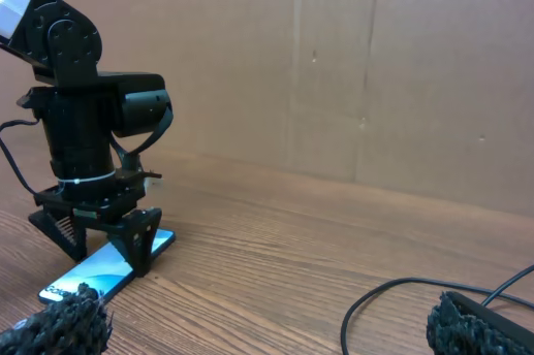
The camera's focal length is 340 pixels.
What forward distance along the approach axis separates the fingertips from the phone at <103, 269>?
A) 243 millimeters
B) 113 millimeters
A
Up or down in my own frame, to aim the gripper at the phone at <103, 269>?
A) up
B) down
B
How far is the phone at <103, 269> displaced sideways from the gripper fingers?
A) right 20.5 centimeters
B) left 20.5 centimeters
B
